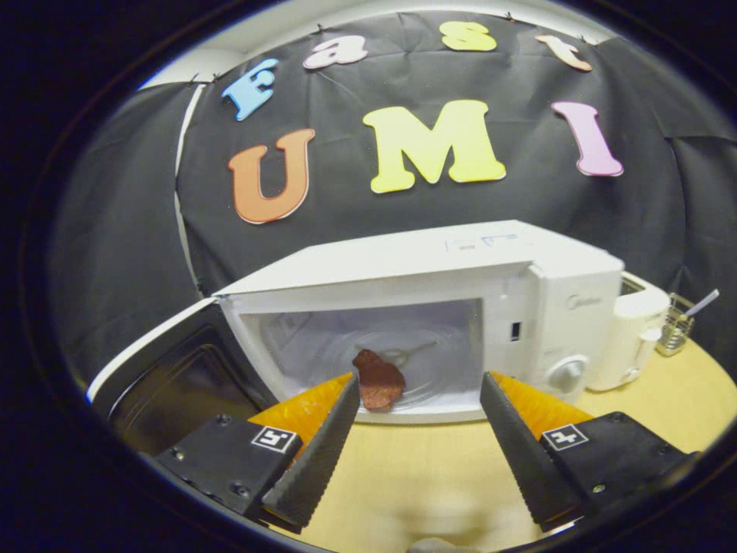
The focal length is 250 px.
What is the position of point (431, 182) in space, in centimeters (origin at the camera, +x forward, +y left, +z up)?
(57.6, -15.6, 28.0)

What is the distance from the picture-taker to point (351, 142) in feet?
1.913

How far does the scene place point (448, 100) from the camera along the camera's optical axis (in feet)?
1.662

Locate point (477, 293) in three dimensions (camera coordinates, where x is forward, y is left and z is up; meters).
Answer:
(0.172, -0.082, -0.014)

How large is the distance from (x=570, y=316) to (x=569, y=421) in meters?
0.111

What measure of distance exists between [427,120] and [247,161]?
59.3 cm

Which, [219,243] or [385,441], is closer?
[385,441]

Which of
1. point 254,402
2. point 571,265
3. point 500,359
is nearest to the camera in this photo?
point 571,265

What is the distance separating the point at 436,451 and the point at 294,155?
834 millimetres

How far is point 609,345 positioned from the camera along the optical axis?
7.04 inches

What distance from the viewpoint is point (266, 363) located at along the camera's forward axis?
0.844 feet

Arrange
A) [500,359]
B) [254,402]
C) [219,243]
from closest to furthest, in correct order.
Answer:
[500,359]
[254,402]
[219,243]

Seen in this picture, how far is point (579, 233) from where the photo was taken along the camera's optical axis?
0.463m

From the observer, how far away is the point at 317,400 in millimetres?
112

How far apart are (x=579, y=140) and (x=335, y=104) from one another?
2.356 ft

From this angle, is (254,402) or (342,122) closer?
(254,402)

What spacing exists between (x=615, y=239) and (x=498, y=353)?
647 mm

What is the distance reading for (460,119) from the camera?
0.513 m

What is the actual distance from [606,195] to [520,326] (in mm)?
646

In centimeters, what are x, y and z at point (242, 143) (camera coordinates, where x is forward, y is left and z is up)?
(66.8, 47.9, 53.4)

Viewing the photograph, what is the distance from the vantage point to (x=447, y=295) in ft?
0.585

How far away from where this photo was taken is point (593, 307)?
0.416ft

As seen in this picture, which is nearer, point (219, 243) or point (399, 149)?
point (399, 149)
